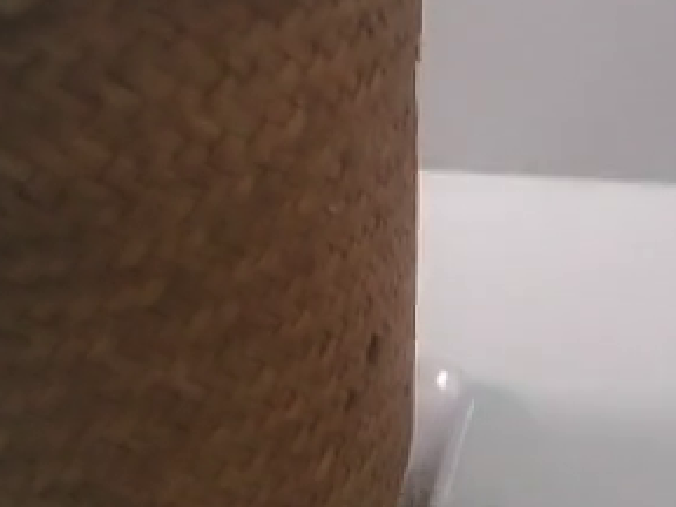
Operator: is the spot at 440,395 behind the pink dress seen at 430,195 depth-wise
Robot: not in this picture
Operator: Point to the straw basket.
Robot: 71,249
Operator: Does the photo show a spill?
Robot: no
